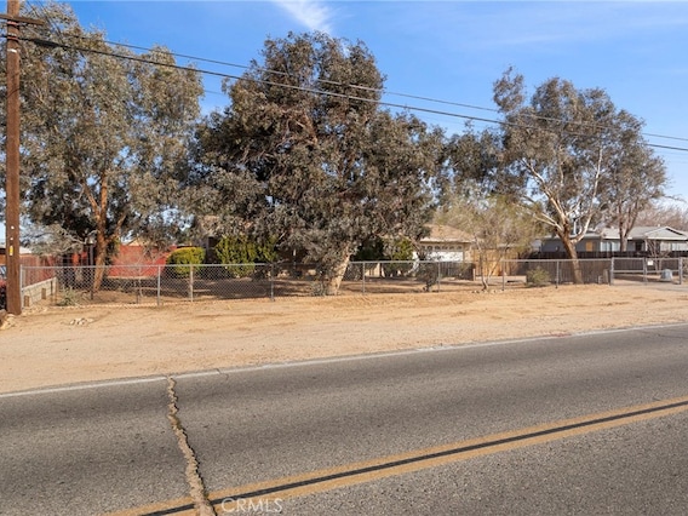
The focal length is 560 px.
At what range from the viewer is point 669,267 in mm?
33495

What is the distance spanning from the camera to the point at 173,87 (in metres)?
20.0

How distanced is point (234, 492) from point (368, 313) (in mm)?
11720

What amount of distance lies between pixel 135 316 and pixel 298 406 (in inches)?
372

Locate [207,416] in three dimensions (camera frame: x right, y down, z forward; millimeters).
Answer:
(-1453, 1687, 5977)

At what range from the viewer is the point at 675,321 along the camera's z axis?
13.7 metres

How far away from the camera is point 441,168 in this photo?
21891 millimetres

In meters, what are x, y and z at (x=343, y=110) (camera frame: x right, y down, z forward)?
(-0.02, -5.17, 19.53)

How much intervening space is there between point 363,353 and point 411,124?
12.3m

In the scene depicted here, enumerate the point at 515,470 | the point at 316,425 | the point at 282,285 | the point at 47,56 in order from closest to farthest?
the point at 515,470, the point at 316,425, the point at 47,56, the point at 282,285

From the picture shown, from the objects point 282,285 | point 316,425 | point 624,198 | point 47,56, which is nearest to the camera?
point 316,425

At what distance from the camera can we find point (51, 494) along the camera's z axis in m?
4.09

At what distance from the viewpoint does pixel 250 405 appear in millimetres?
6407

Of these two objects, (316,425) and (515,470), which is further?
(316,425)

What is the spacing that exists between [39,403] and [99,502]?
3242 millimetres

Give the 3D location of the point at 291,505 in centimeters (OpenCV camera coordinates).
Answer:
(-36, 170, 383)

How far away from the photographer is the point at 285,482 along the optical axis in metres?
4.21

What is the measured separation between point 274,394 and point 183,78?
16.3 m

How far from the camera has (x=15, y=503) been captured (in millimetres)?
3963

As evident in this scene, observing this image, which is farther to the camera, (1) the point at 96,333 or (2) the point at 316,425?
(1) the point at 96,333

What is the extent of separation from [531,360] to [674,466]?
4.55m

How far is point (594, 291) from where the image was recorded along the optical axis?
2271 centimetres

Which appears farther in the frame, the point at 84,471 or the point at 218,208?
the point at 218,208
